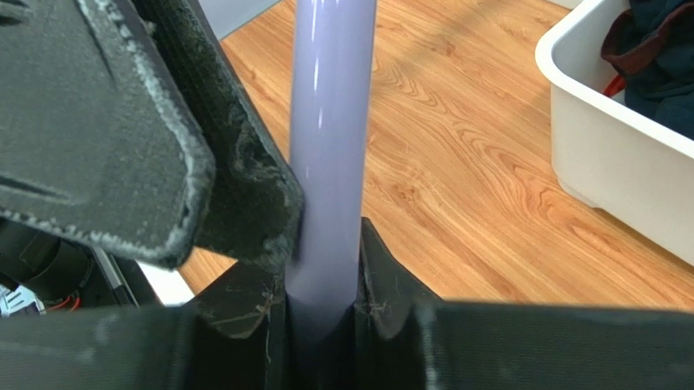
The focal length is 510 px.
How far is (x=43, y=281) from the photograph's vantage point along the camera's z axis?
0.515 meters

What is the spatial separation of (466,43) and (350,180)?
63.7 centimetres

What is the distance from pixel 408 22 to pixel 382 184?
0.274m

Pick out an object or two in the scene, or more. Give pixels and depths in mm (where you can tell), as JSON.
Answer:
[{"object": "white plastic bin", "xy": [685, 206], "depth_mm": 378}, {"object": "smooth lavender plastic hanger", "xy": [334, 64]}]

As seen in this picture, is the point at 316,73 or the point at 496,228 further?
the point at 496,228

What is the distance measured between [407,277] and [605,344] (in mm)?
64

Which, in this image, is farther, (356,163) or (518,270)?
(518,270)

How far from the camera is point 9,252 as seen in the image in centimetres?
45.9

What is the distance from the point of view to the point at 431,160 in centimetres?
57.0

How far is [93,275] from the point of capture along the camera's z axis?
56.3 centimetres

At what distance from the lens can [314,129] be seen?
0.072m

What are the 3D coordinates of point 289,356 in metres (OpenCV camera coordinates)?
(-0.010, 0.029, 0.094)

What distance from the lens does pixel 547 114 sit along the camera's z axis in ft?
1.879

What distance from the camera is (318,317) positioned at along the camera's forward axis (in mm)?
82

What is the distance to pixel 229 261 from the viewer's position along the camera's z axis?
55.2cm

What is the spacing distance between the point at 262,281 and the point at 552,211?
0.467 meters

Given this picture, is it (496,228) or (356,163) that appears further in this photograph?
(496,228)

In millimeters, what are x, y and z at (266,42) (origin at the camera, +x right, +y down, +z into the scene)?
(-120, -228, 744)
